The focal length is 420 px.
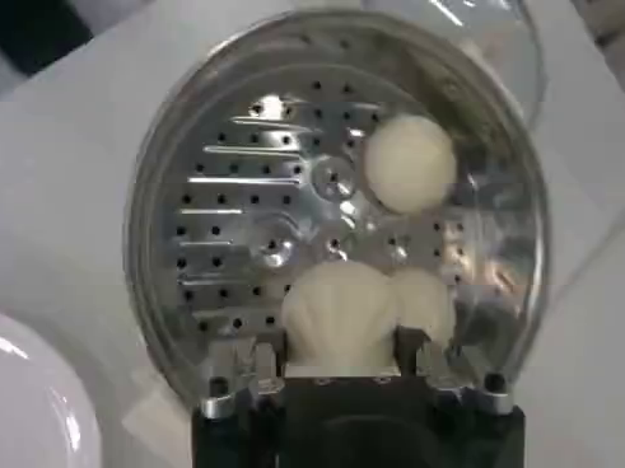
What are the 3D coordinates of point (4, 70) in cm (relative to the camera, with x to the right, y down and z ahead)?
(-61.9, -32.8, 84.5)

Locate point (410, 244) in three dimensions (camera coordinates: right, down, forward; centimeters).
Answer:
(8.3, 0.9, 34.9)

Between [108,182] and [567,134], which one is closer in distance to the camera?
[108,182]

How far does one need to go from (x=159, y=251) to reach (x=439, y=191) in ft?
0.69

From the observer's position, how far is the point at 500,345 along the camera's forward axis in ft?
1.00

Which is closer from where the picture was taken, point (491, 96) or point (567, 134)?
point (491, 96)

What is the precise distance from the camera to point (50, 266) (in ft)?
1.34

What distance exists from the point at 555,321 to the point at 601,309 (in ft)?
0.28

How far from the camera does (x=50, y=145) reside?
415 millimetres

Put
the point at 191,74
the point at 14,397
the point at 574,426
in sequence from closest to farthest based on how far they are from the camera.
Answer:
the point at 191,74, the point at 14,397, the point at 574,426

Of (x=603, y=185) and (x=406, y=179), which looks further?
(x=603, y=185)

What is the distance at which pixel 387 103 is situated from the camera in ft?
1.14

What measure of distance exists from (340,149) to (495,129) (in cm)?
11.9

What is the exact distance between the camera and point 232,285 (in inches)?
12.22

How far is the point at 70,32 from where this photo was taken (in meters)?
0.84

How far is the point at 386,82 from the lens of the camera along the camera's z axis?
33.8 centimetres

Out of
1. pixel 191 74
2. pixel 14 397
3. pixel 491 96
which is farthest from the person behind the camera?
pixel 14 397

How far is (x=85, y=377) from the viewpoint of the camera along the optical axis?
1.341ft

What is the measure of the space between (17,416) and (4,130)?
0.27 metres

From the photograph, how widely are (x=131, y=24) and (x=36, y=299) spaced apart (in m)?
0.30

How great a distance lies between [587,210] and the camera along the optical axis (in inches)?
23.45

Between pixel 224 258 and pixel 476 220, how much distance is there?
21.2 centimetres

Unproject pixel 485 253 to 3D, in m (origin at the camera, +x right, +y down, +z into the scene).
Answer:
(0.145, 0.016, 0.342)
